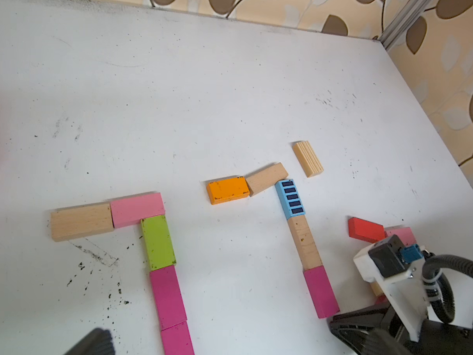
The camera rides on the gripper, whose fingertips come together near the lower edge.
The approach-axis offset between the TCP and the orange block seen at (227, 190) is 272 millimeters.
Relative to the end effector, the orange block seen at (227, 190) falls on the left.
